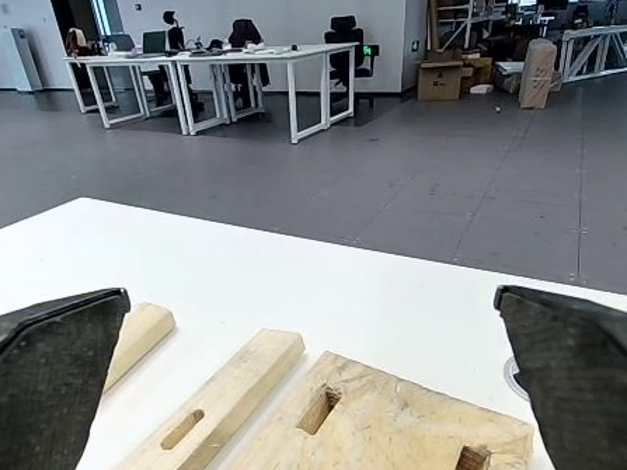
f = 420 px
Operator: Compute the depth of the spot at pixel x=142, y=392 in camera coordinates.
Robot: 307 mm
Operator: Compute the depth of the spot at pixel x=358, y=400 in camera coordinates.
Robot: 256 mm
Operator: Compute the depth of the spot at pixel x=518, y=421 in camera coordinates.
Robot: 234 mm
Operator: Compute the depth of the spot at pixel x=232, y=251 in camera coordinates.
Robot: 500 mm
